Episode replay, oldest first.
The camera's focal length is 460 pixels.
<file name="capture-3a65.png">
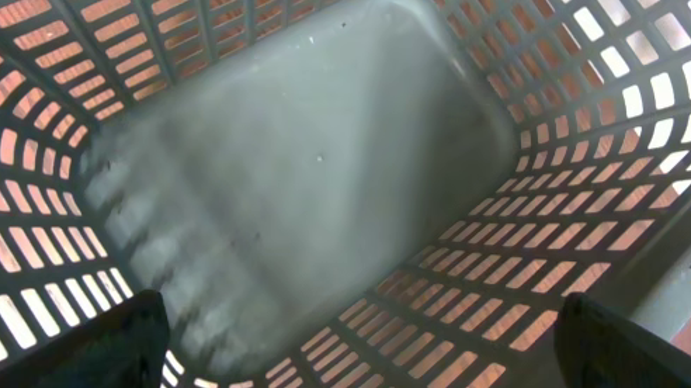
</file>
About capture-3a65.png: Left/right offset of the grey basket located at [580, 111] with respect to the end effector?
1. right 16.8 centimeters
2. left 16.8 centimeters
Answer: 1. right 16.8 centimeters
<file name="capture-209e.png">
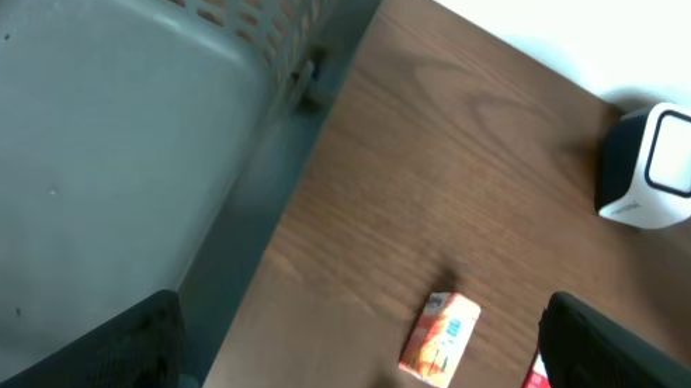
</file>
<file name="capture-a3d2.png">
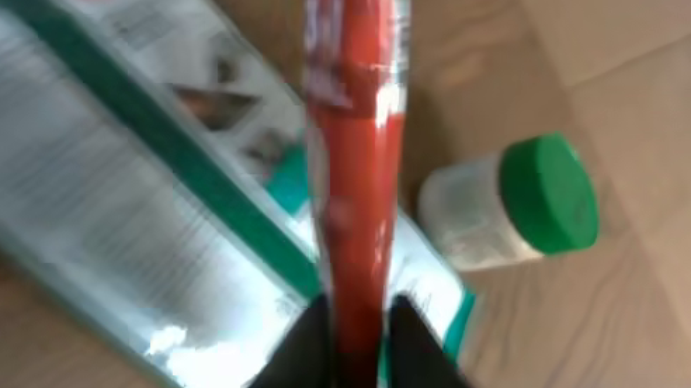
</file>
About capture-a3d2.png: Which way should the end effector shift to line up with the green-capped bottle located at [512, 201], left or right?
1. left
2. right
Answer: 2. right
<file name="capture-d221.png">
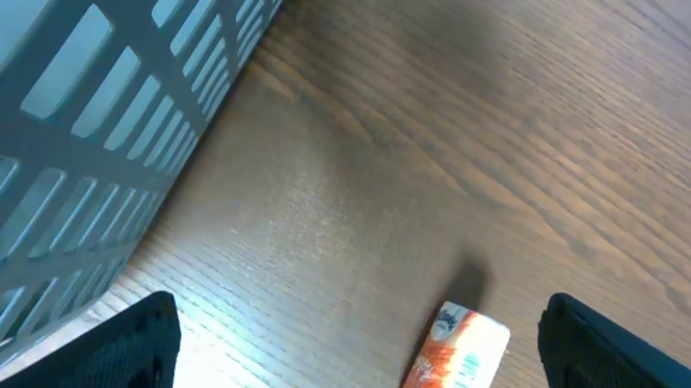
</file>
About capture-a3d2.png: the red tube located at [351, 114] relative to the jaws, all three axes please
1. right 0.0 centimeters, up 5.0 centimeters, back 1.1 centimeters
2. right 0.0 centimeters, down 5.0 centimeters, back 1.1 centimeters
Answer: 1. right 0.0 centimeters, up 5.0 centimeters, back 1.1 centimeters
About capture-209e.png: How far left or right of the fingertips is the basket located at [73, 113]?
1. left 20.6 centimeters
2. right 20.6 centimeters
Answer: 1. left 20.6 centimeters
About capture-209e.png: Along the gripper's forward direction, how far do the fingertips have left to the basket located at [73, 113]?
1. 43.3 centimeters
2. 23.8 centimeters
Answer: 2. 23.8 centimeters
